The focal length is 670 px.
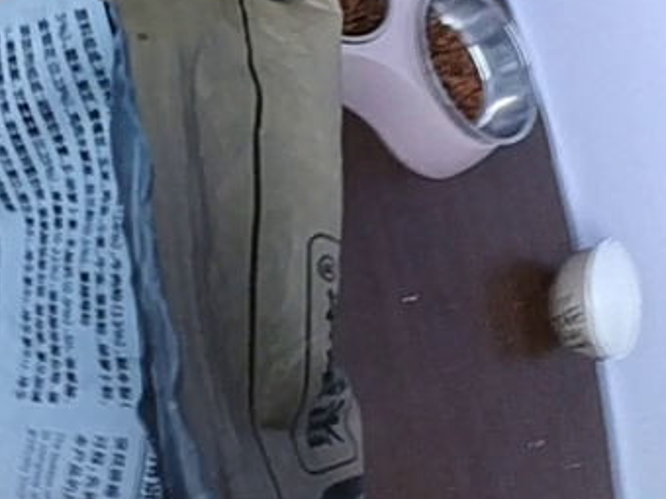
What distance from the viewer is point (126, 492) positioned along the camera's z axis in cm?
12.7

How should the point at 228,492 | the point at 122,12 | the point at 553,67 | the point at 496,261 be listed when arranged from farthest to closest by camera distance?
the point at 553,67 > the point at 496,261 > the point at 122,12 > the point at 228,492

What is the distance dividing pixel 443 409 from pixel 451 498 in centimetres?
7.6

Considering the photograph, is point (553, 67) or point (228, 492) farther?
point (553, 67)

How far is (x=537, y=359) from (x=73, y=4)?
1.893ft

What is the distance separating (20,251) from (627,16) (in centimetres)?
65.9

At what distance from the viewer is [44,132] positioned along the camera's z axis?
0.136m

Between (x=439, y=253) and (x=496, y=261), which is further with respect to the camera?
(x=496, y=261)

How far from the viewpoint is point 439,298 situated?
530mm

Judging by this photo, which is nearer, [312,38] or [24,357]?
[312,38]

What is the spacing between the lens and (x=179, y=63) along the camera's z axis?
0.100 metres

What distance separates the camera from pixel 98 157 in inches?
5.46

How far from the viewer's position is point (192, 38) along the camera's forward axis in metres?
0.105

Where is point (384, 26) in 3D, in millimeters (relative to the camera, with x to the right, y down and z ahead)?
(38, -156, 448)

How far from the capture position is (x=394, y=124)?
0.492 metres

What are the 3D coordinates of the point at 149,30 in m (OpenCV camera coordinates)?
(-0.029, -0.034, 0.098)

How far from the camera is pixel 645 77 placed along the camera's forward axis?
63.0cm

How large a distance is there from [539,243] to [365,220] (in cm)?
24.8

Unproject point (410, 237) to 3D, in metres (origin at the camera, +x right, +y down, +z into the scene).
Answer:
(0.060, -0.009, 0.516)

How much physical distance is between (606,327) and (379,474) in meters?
0.300

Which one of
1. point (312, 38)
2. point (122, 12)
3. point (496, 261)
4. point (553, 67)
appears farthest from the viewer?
point (553, 67)

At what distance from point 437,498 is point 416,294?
6.48 inches

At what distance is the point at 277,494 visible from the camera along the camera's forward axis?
83 millimetres
